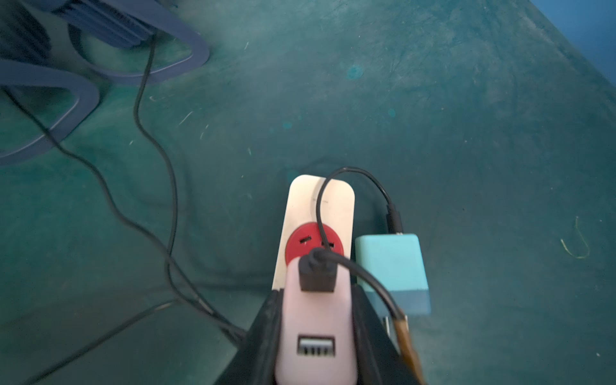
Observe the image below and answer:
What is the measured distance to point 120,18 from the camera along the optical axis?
0.554ft

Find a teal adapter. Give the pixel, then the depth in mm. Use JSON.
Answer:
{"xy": [389, 266], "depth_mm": 141}

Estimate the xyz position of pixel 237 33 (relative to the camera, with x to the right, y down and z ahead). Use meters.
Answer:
(-0.074, -0.147, 0.229)

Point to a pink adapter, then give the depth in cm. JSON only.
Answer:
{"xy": [316, 333], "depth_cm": 7.3}

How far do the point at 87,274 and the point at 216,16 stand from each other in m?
0.250

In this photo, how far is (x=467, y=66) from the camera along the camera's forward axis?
226 millimetres

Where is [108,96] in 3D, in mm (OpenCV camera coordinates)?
(-185, -74, 200)

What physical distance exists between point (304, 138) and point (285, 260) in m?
0.102

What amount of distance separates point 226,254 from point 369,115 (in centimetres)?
16.8

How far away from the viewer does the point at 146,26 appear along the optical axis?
0.593ft

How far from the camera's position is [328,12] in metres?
0.243

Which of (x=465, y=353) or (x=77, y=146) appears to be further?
(x=77, y=146)

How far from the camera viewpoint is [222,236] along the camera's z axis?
0.167 meters

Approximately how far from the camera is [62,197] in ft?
0.565

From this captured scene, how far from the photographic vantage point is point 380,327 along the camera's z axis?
0.070 m

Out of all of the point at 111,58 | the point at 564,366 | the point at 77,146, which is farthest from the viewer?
the point at 111,58

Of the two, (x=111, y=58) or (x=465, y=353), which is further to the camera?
(x=111, y=58)

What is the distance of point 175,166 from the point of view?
0.183 m

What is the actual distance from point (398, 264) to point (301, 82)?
0.565 feet

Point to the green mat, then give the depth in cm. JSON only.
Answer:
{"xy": [466, 132], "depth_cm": 20.2}
